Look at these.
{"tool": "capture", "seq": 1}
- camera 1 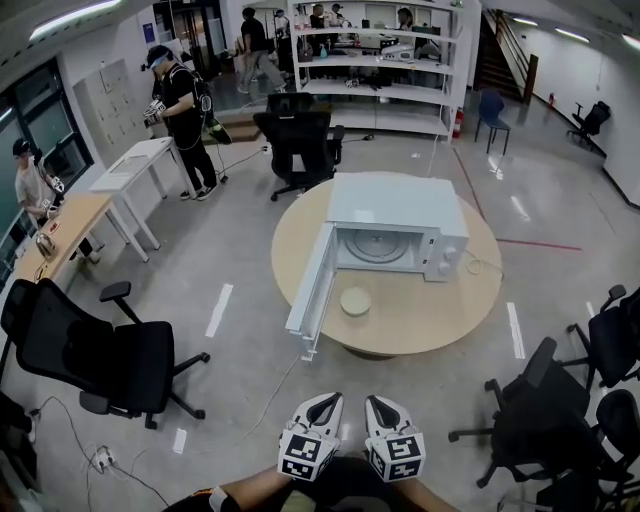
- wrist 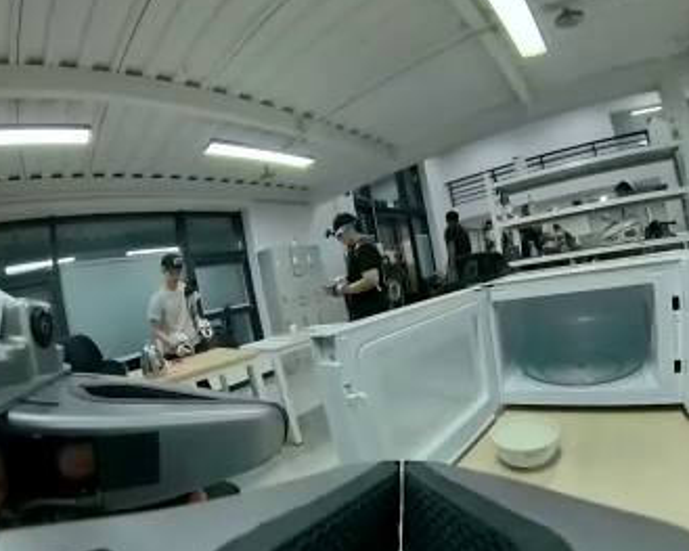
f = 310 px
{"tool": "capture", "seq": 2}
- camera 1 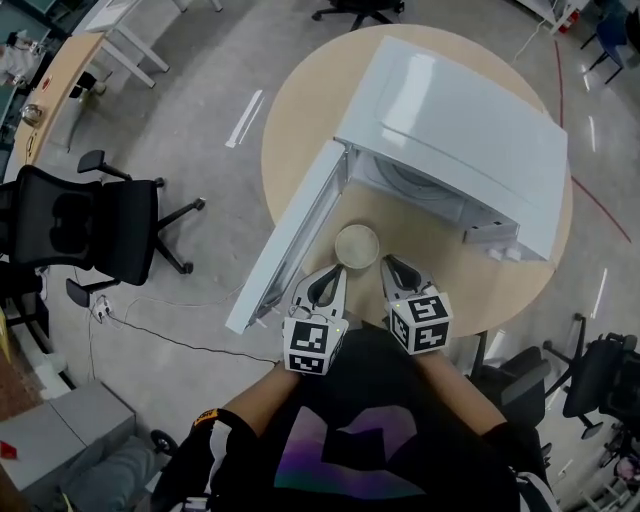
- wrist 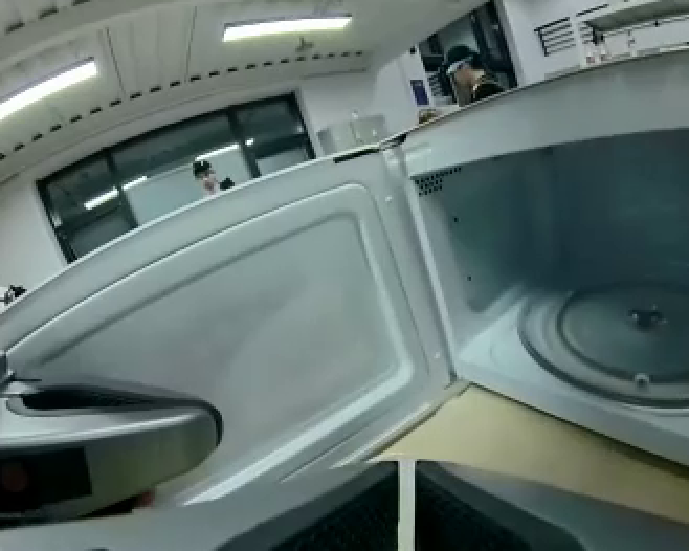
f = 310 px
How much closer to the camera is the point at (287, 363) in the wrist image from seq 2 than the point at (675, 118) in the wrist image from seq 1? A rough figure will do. 1.7 m.
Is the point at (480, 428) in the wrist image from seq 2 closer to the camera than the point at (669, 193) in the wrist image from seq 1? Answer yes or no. Yes.
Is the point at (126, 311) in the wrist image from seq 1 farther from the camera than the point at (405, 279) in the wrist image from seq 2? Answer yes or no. Yes.
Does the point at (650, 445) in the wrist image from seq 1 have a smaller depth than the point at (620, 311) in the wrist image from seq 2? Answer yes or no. No.
